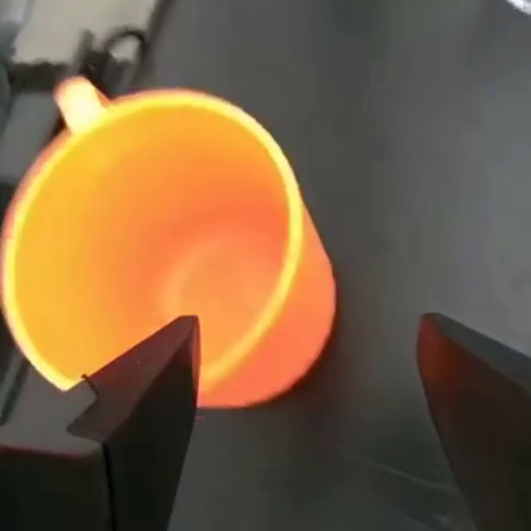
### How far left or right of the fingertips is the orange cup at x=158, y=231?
1.9 inches to the left to line up with the orange cup at x=158, y=231.

